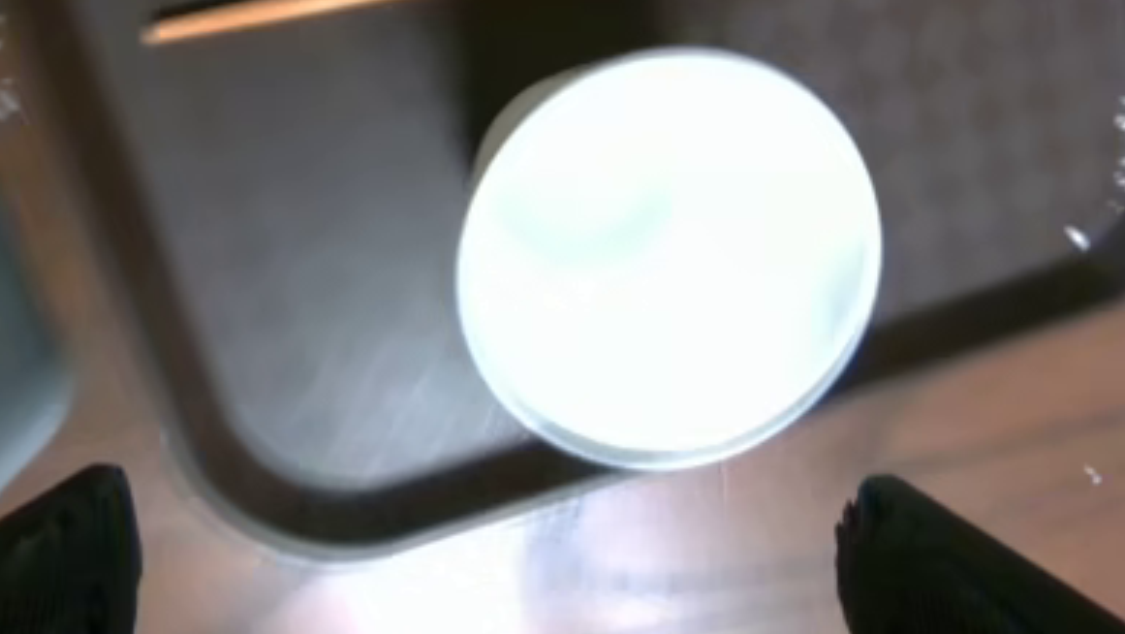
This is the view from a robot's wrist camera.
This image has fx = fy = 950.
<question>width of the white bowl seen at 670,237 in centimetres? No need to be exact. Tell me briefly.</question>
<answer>Maybe 8 centimeters.</answer>
